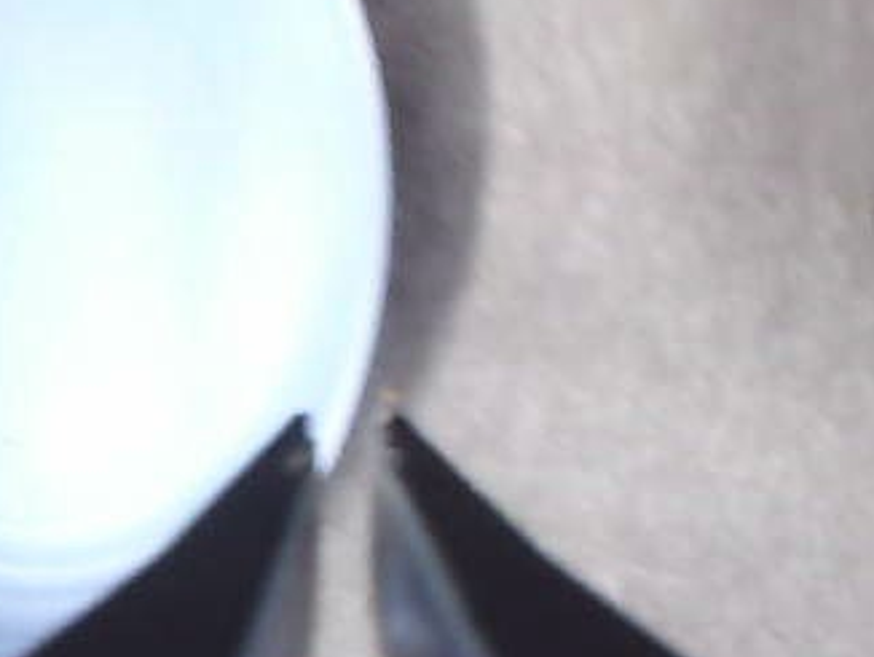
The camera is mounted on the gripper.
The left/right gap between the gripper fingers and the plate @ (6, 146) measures 7 centimeters to the left.
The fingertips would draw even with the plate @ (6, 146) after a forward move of 15 centimeters.
